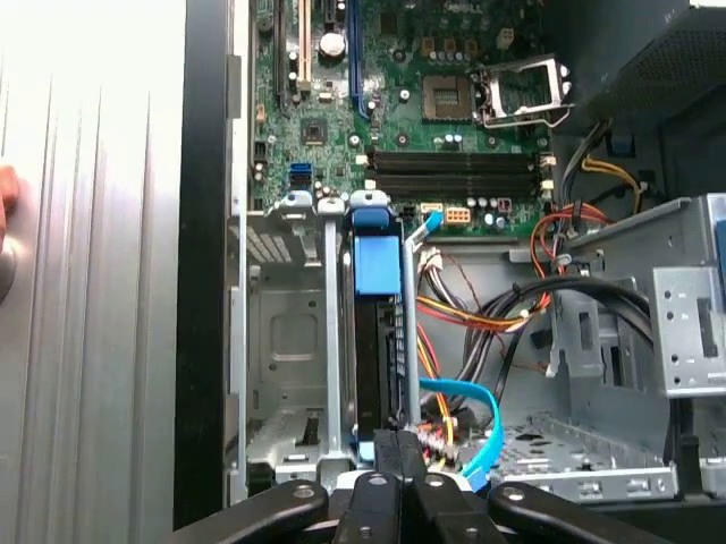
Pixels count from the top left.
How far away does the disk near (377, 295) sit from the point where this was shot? 208 mm
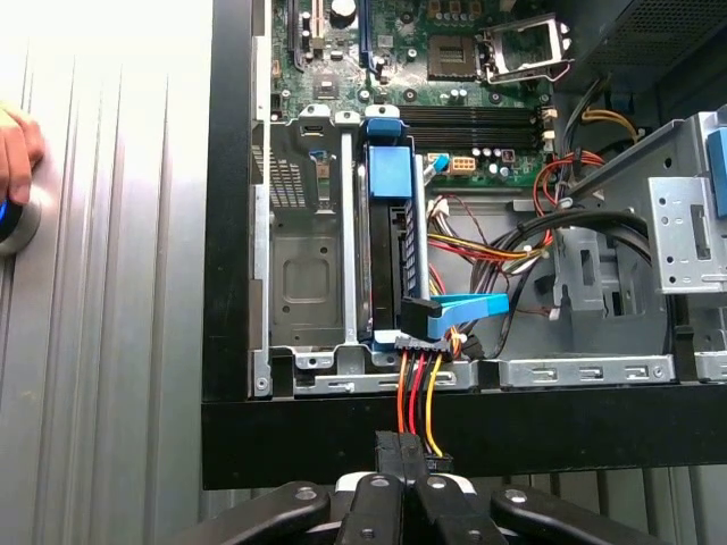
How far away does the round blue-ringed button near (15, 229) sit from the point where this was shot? 340 mm
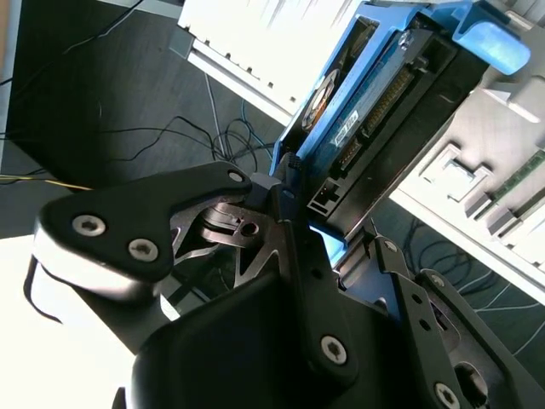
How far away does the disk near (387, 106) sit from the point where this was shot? 116 mm
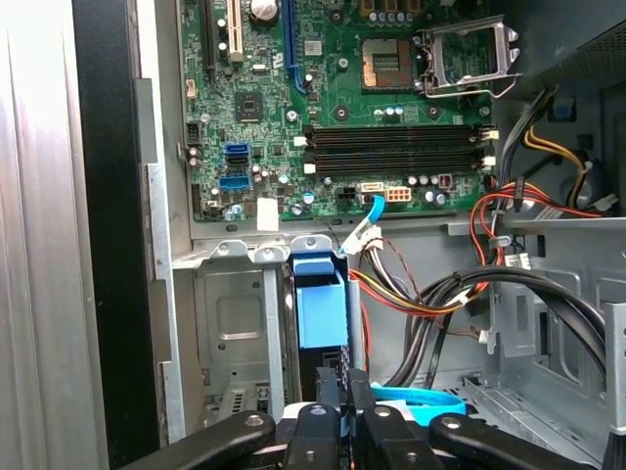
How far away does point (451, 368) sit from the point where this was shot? 341 mm
